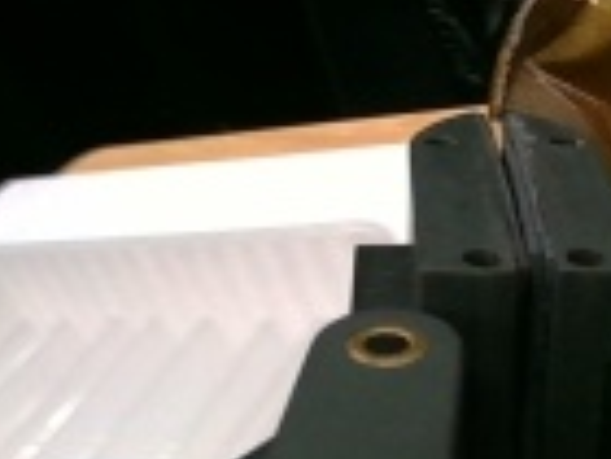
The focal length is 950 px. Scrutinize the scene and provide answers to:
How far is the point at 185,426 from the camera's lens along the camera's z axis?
13.78 inches

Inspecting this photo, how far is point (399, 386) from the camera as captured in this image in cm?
7.0

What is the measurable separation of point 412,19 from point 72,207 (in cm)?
118.5

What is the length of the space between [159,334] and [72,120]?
1.301 metres

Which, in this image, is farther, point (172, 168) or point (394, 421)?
point (172, 168)

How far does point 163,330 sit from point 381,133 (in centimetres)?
25.8

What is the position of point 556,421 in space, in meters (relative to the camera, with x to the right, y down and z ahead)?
(0.023, 0.017, 0.085)

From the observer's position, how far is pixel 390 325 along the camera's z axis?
0.077 m

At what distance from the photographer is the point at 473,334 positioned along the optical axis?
0.277 ft

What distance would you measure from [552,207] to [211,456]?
0.871 ft

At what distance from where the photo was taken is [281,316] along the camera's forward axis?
1.113 ft

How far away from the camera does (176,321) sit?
374mm

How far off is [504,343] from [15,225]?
2.073 feet

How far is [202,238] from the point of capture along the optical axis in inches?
13.46

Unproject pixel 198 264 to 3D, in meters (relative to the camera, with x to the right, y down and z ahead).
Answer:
(-0.037, 0.012, 0.351)

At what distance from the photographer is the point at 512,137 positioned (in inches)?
4.27

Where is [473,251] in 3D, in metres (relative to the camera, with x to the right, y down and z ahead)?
(0.016, 0.002, 0.086)

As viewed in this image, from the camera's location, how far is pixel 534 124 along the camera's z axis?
109mm

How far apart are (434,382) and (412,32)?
5.654 feet
